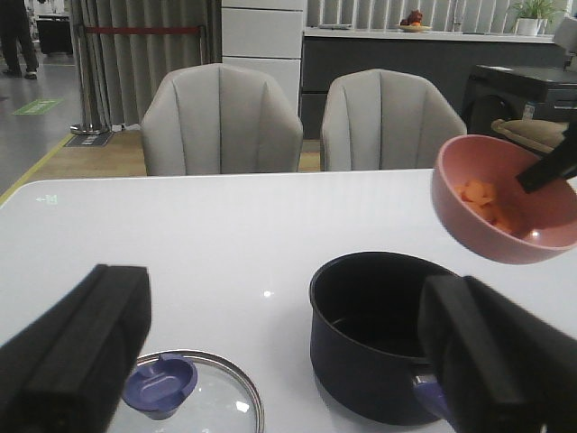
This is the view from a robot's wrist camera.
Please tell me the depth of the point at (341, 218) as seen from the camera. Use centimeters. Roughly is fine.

78

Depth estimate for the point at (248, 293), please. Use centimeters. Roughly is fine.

56

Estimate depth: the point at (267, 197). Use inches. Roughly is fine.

33

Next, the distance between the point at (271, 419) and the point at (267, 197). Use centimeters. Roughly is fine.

49

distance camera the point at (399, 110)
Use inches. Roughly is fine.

56

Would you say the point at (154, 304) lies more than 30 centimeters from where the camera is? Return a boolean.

true

